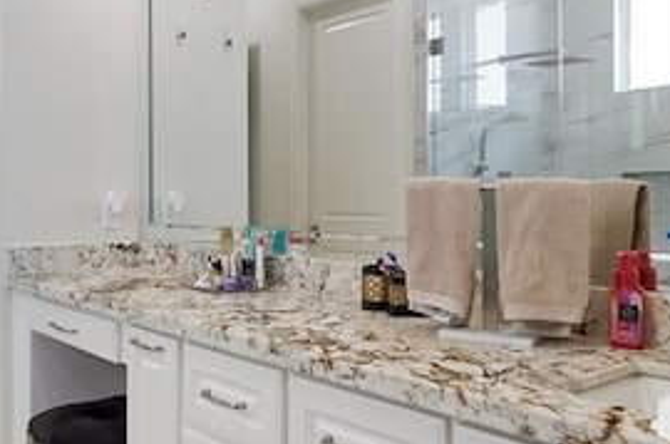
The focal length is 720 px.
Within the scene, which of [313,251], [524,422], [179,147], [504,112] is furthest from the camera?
[179,147]

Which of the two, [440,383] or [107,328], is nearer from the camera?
[440,383]

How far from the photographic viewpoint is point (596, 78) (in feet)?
5.21

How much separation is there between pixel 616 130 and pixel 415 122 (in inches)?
18.9

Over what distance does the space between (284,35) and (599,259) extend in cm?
115

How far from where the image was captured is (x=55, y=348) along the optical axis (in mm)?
2352

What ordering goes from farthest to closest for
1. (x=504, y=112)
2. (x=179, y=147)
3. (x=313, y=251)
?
(x=179, y=147) > (x=313, y=251) > (x=504, y=112)

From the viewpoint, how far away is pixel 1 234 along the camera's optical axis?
7.82 feet

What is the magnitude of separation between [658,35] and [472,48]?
0.41m

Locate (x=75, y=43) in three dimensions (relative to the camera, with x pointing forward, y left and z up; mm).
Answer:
(2528, 957, 656)

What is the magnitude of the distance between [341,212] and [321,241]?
12 centimetres

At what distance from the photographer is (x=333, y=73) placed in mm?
2057

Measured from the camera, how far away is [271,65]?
2226 mm

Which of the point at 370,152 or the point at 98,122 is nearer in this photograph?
the point at 370,152

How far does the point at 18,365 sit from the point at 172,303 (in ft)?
2.94

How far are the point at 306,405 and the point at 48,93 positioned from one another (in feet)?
5.53

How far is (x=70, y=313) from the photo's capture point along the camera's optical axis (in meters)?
2.05

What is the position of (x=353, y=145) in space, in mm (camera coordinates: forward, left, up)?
(2027, -40, 214)

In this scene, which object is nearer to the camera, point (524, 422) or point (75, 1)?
point (524, 422)

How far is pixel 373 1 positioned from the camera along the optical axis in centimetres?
194

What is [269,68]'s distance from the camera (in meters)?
2.23

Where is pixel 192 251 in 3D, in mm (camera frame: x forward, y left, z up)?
(2481, 507, -103)

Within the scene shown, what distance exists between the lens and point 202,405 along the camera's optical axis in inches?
61.1
